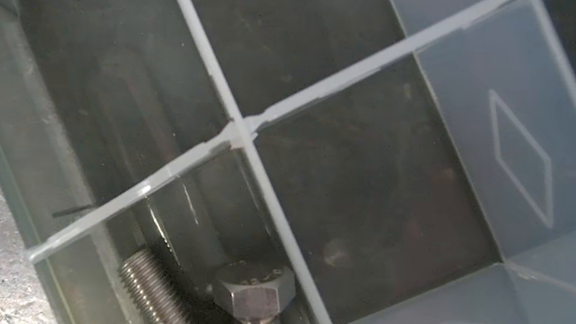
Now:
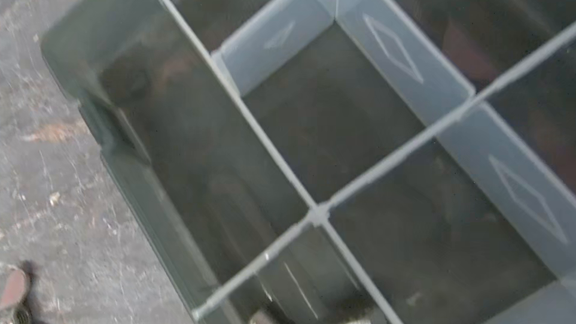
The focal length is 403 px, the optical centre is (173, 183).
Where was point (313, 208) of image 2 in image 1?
[236, 122]
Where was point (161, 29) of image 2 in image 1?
out of view
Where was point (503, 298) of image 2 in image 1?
[434, 272]
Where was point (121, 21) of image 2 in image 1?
out of view
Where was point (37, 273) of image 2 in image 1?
out of view
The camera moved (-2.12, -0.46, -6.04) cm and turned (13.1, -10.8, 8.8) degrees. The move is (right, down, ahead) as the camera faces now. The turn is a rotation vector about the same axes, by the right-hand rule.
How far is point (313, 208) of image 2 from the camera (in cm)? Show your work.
Match in image 1: (236, 122)
Lens distortion: small
Without the rotation = (236, 122) rotated by (-13.1, 10.8, -8.8) degrees = (313, 199)
Disparity in y = 199 - 208 = -9 px, too small to triangulate
Depth by eye ≈ 14.6 cm
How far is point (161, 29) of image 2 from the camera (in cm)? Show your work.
Match in image 1: out of view, so can't triangulate
Depth by eye ≈ 24.1 cm
